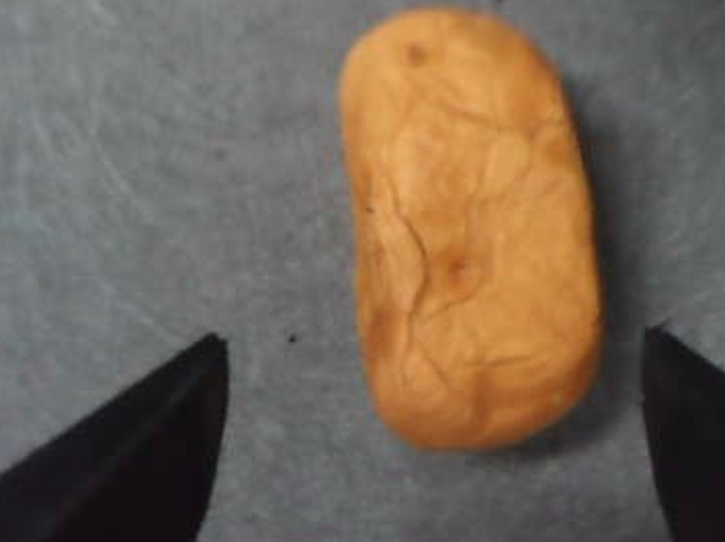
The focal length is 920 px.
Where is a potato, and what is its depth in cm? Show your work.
Pixel: (472, 234)
Edge pixels: (454, 9), (491, 447)
Size in the image = sqrt((491 - 454)^2 + (447 - 9)^2) = 440 px
Actual size ≈ 8.9 cm
Distance = focal length * actual size / size in the image = 920 * 8.9 / 440 = 18.6 cm
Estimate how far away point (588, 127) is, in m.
0.229
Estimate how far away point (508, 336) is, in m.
0.170
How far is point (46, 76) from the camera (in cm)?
22.8
